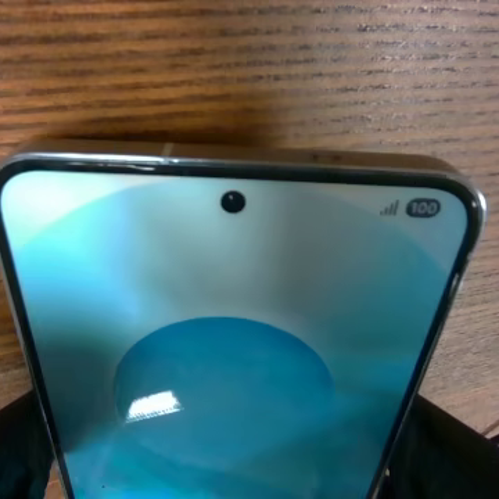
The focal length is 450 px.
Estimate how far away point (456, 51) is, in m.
0.083
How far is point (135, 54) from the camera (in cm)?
6.6
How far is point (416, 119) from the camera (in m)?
0.088
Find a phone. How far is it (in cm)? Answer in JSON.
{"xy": [232, 275], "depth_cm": 6.5}
